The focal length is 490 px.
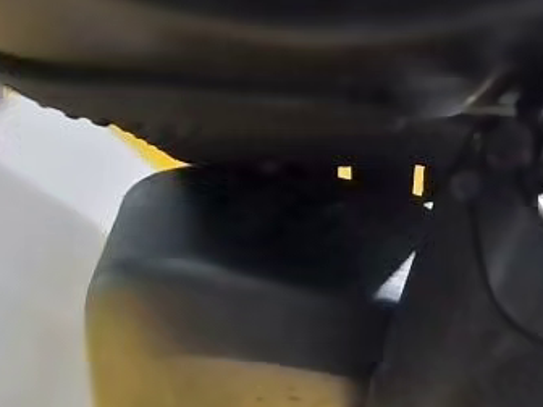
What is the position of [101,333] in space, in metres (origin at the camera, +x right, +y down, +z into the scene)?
(-0.030, 0.023, 0.090)

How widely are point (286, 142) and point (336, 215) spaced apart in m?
0.01

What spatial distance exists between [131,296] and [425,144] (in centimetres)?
5.3

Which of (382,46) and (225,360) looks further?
(225,360)

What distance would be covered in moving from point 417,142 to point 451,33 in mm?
24

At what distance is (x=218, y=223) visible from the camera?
8.4cm

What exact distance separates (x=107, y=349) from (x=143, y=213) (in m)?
0.03

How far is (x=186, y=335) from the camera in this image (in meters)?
0.08

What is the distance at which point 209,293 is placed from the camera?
7.8 centimetres

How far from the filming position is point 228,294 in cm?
7.7

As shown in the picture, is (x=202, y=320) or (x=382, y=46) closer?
(x=382, y=46)

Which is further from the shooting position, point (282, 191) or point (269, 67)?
point (282, 191)

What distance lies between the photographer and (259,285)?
7.6 centimetres

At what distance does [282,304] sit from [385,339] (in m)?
0.02

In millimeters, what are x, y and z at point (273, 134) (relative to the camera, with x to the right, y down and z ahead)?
(0, -9, 67)

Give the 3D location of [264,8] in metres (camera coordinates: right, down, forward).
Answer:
(0.000, -0.018, 0.049)

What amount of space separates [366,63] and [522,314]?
0.111ft

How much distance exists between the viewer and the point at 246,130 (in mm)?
65

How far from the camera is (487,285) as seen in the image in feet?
0.18

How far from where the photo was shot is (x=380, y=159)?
0.08 m

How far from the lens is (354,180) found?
0.09 meters
